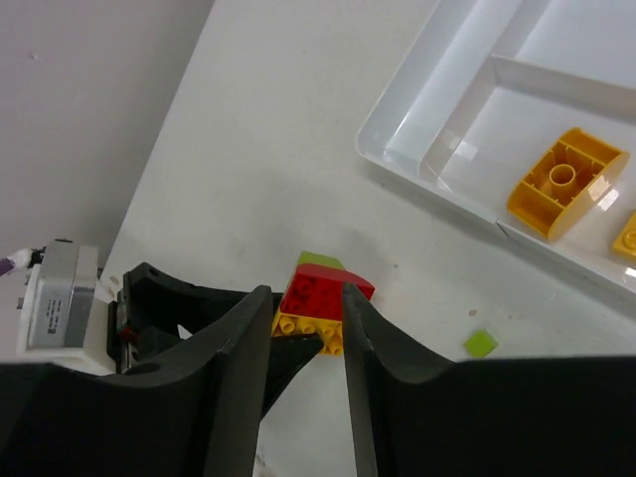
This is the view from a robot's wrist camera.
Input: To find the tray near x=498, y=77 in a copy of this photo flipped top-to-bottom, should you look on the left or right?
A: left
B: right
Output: B
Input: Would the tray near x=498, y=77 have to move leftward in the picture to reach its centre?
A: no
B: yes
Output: B
